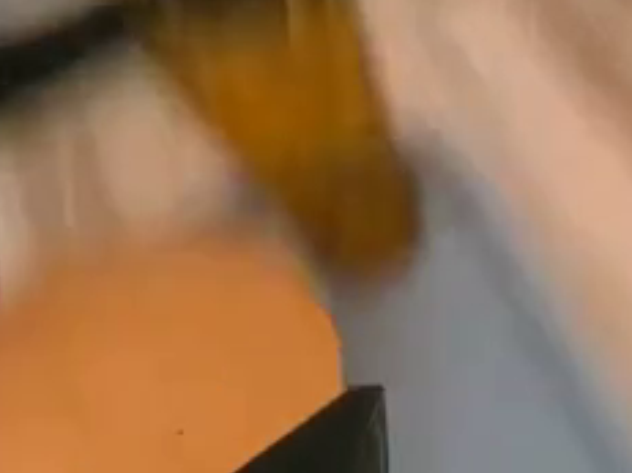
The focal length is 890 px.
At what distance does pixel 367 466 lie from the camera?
0.092 m

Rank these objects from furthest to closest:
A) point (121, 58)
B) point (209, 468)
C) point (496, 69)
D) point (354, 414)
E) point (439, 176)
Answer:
point (121, 58) > point (496, 69) > point (439, 176) > point (209, 468) > point (354, 414)

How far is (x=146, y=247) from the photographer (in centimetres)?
49.2

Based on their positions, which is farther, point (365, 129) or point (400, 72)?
point (400, 72)

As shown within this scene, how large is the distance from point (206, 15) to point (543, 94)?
21.6cm

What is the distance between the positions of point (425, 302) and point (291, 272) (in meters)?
0.074

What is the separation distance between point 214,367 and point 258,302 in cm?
3.8

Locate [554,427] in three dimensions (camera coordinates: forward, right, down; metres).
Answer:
(0.359, 0.100, 0.080)

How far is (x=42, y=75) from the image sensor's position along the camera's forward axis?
0.672 m

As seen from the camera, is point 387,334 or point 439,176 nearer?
point 387,334

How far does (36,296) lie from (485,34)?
0.289m

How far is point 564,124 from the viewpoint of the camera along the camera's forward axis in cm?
45.9

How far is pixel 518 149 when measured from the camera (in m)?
0.463

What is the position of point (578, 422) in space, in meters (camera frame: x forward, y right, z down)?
(0.354, 0.109, 0.077)

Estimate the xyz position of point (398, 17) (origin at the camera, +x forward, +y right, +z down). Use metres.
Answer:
(0.566, 0.054, -0.138)

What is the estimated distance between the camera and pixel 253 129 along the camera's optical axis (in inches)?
14.05

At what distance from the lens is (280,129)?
0.357 m

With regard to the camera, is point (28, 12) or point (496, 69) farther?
point (28, 12)

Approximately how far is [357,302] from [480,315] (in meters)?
0.065

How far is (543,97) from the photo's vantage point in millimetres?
478

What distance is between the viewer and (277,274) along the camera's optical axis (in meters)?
0.456

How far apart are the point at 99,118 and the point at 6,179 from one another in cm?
7.1

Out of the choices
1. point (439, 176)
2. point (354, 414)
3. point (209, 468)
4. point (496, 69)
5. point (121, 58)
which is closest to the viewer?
point (354, 414)
